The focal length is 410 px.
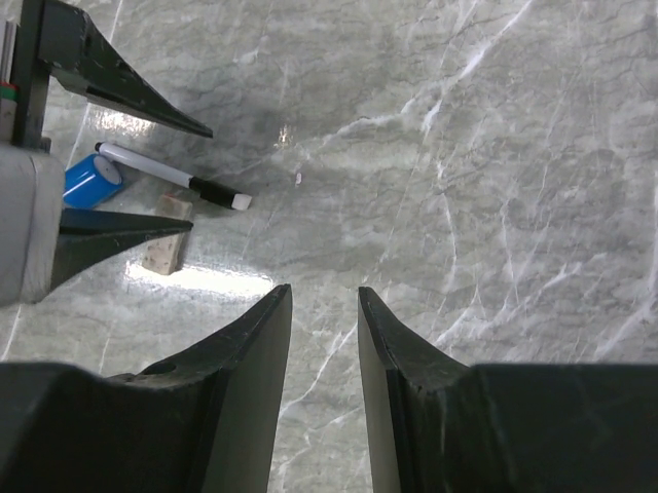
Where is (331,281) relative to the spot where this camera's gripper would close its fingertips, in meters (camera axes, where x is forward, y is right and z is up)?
(0.127, 0.002, -0.007)

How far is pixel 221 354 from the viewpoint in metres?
0.09

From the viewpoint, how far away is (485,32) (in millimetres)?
240

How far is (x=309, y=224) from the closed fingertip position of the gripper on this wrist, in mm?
127

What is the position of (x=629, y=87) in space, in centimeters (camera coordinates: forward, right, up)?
(23.5, 17.2, 9.2)

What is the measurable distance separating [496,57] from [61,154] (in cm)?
30.1

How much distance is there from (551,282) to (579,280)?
0.056ft

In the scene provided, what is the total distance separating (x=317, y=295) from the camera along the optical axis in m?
0.28

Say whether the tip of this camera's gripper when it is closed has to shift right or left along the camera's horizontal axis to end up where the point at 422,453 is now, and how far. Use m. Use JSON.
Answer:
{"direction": "right", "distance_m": 0.017}

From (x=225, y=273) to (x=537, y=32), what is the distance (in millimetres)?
250

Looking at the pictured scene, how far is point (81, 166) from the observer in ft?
0.85

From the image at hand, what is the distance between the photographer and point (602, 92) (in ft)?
0.78

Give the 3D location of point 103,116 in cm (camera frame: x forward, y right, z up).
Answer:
(27.8, -16.2, 8.9)

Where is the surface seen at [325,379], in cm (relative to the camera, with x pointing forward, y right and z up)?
(28.8, -0.8, -9.7)

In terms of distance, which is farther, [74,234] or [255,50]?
[255,50]

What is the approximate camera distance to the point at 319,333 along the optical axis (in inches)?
11.15

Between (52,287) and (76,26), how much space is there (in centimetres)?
10.0

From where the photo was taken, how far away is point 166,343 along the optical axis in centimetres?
30.0

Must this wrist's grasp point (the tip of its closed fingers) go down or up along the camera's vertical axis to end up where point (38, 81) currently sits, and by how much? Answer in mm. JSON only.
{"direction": "up", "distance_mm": 78}

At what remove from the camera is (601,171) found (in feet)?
0.80

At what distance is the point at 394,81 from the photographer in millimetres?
251

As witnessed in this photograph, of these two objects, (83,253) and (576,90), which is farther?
(576,90)

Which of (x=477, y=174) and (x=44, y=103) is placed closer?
(x=44, y=103)

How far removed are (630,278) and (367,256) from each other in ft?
0.55

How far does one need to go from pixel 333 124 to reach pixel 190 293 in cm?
15.6
